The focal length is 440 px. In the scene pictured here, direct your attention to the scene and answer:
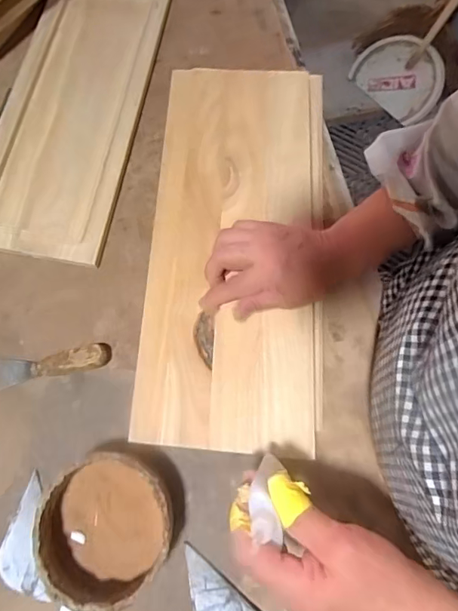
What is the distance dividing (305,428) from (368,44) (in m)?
1.427

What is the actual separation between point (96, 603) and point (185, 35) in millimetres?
687

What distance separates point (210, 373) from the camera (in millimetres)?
457

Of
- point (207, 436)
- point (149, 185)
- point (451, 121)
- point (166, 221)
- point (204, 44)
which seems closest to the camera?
point (451, 121)

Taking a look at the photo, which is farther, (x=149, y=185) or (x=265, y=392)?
(x=149, y=185)

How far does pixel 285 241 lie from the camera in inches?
17.18

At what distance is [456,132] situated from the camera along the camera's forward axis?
0.347 metres

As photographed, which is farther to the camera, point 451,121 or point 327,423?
point 327,423

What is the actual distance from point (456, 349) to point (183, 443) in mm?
283

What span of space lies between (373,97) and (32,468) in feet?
4.986

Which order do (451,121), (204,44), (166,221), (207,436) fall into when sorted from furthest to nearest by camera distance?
(204,44) > (166,221) > (207,436) > (451,121)

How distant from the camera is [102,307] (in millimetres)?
515

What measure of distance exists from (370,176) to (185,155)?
3.627 ft

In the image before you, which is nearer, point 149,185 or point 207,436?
point 207,436

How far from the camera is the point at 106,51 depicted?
1.988ft

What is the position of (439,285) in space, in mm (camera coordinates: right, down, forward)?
(152, -17, 338)

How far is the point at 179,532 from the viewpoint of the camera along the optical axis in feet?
1.495

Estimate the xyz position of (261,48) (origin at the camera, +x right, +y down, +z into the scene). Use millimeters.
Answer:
(47, -377, 614)

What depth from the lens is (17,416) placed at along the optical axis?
1.566 ft

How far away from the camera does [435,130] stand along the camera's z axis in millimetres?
354

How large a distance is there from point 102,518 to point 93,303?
22.2cm

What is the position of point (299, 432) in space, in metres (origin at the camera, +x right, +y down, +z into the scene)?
(0.065, 0.118, 0.446)

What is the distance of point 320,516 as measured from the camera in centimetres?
32.8
